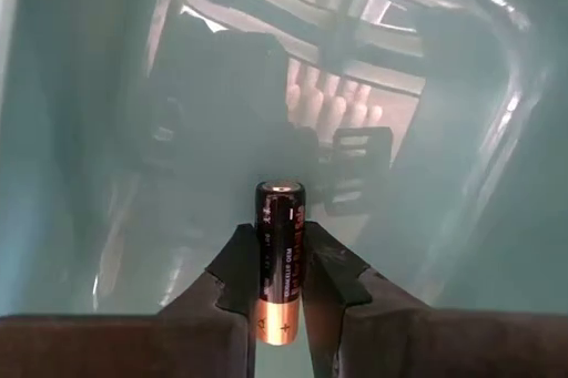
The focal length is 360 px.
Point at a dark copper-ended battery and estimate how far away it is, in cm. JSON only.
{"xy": [280, 205], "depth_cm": 9.1}
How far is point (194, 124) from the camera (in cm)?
10.1
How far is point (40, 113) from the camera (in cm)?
8.2
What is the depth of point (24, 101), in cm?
7.9
